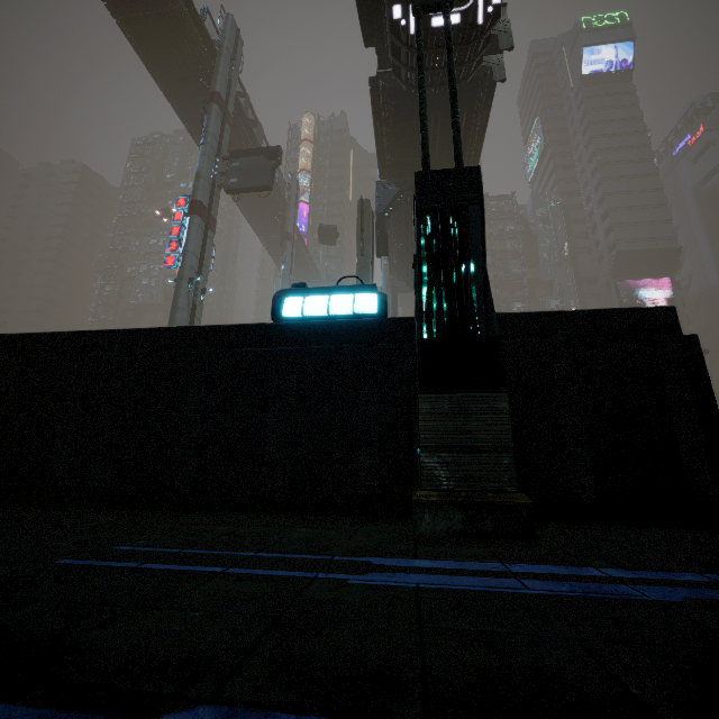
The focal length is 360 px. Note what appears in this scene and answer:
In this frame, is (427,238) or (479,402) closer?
(479,402)

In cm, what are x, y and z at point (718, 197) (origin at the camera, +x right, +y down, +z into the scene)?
(6983, -3158, 6994)

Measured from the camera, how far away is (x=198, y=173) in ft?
74.5

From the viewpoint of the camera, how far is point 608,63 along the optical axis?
64.6 metres

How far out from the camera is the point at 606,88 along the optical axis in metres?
64.6

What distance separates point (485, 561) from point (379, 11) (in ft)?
56.1

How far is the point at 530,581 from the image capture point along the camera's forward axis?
1476mm

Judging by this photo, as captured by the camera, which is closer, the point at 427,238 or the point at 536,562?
the point at 536,562

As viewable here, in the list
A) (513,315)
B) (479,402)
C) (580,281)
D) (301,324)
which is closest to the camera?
(479,402)

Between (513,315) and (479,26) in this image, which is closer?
(513,315)

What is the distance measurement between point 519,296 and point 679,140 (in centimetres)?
6217

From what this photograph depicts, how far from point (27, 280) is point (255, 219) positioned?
6882 centimetres

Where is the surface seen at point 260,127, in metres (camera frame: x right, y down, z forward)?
(-9.84, -22.95, 35.56)

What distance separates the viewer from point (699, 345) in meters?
3.24

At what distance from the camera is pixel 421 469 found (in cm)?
254

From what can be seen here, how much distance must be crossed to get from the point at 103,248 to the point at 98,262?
10.7 feet

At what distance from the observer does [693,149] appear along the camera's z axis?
75.3 m

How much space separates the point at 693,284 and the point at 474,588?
342ft

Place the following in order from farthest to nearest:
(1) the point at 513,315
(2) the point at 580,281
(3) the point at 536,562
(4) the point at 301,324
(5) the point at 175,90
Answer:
(2) the point at 580,281 → (5) the point at 175,90 → (4) the point at 301,324 → (1) the point at 513,315 → (3) the point at 536,562

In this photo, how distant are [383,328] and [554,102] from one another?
309ft

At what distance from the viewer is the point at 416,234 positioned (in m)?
3.24

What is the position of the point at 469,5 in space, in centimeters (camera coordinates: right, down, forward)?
(335, -1085, 1101)

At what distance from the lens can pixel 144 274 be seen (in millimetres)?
70438
